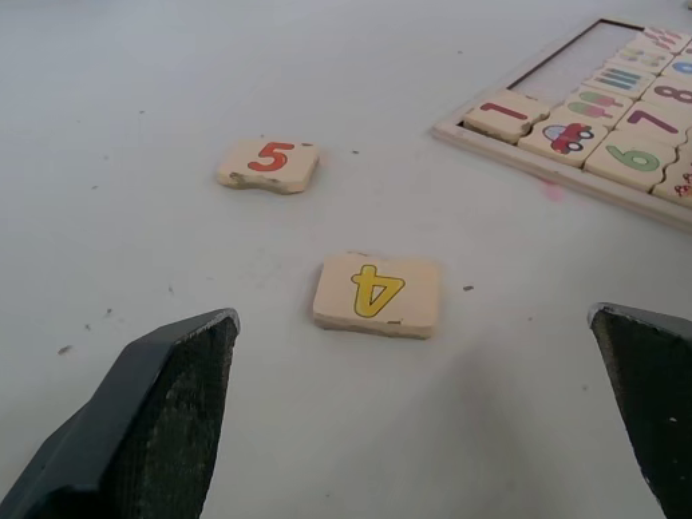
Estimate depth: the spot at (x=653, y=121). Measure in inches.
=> About 8.9 in
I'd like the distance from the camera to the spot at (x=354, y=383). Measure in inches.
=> About 5.3 in
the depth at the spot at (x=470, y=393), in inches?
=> About 5.2 in
